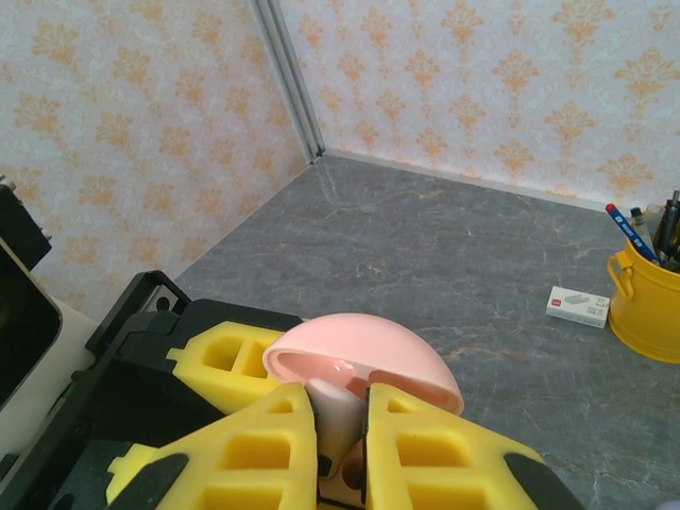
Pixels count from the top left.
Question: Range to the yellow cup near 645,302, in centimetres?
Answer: 35.2 cm

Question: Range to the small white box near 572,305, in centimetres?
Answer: 43.1 cm

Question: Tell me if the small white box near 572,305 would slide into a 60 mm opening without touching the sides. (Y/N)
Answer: Y

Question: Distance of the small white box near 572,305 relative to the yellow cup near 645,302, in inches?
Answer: 3.2 in

